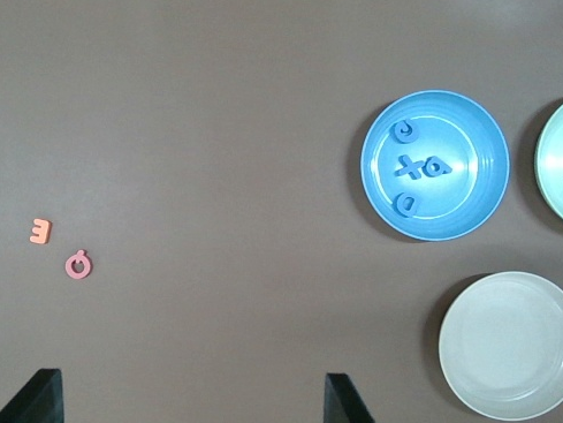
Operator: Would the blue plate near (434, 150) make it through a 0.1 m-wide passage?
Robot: no
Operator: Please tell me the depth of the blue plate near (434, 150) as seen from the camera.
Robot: 601 mm
